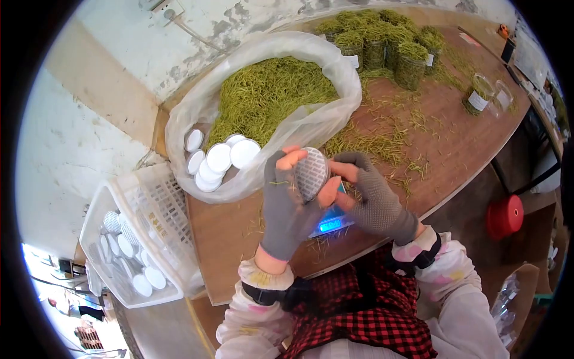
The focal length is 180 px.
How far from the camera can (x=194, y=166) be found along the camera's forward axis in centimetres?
52.0

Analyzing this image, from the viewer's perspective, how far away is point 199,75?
21.69 inches

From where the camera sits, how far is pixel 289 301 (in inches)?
10.53

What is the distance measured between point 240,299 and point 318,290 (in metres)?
0.213

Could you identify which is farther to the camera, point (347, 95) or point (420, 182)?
point (347, 95)

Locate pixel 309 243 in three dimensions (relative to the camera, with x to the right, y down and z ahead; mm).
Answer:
(26, 127, 377)

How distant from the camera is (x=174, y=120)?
49.6 centimetres

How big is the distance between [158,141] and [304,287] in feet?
2.011

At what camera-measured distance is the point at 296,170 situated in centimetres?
26.7

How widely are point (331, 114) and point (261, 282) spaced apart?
36.7 cm

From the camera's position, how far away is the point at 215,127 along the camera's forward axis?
1.796ft

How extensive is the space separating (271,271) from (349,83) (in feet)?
1.433

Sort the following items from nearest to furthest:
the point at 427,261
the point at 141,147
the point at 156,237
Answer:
the point at 427,261, the point at 156,237, the point at 141,147

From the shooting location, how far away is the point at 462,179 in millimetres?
323

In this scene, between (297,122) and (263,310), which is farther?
(297,122)

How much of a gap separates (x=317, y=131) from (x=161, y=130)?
54.4 cm

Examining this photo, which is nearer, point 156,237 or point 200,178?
point 156,237

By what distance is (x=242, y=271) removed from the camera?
0.250 meters

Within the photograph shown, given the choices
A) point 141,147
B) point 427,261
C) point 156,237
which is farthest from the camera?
point 141,147

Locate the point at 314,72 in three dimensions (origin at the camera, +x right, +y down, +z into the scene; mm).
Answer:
(55, -350, 499)

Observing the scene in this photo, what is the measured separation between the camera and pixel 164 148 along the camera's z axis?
0.494 meters

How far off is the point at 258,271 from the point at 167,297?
38.5 centimetres

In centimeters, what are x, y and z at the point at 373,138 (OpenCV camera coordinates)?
(19.0, -11.2, 41.5)
